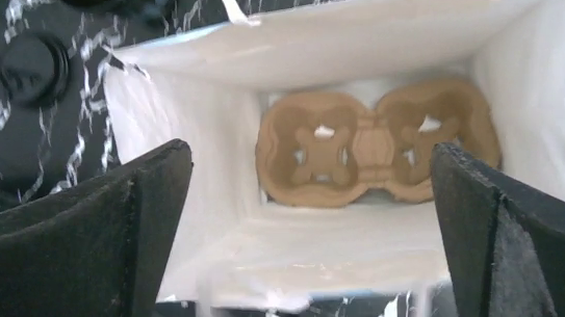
(1) To slide the black lid located at (x=34, y=61) toward the centre of the photo, which side of it should I push, left or right?
Solution: left
(2) If only the right half of the picture were blacked out, would the black lid located at (x=34, y=61) be mostly blacked out too?
Solution: no
